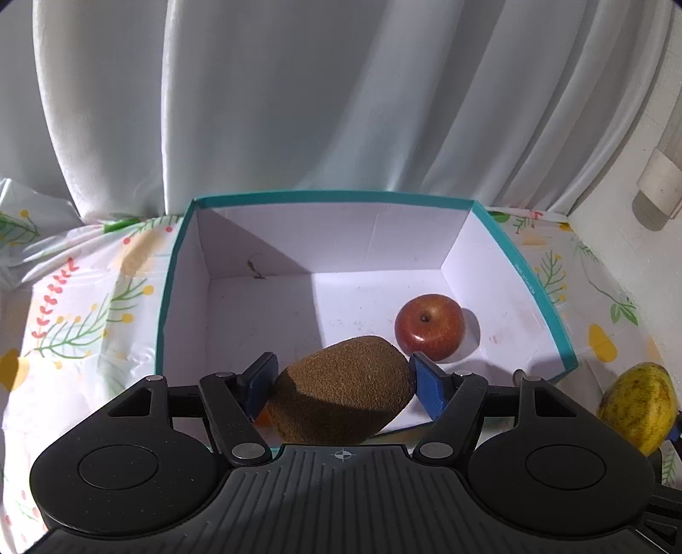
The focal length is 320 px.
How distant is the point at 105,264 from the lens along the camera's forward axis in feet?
1.031

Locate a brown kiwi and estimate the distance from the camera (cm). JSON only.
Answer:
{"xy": [341, 392], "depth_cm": 12.2}

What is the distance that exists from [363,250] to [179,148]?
9.26 inches

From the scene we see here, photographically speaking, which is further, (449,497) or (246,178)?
(246,178)

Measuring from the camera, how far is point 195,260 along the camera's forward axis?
0.864 feet

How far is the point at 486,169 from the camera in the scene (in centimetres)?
43.0

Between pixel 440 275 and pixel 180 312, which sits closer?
pixel 180 312

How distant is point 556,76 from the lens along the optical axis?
0.944 ft

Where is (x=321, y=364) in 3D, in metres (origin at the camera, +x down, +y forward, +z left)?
(0.035, 0.131, 0.009)

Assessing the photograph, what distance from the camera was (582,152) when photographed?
42.4cm

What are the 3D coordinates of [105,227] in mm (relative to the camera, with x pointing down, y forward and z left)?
(-73, 338, 317)

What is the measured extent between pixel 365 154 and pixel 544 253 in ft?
1.119

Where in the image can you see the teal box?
[550, 298]

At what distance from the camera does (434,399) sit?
0.350ft

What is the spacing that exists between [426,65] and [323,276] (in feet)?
0.890

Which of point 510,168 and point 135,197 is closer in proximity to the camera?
point 135,197

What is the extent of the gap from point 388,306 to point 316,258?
0.300ft

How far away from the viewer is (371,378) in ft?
0.413

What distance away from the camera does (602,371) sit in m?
0.317

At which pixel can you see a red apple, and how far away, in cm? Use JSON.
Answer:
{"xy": [428, 326], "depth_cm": 27.1}
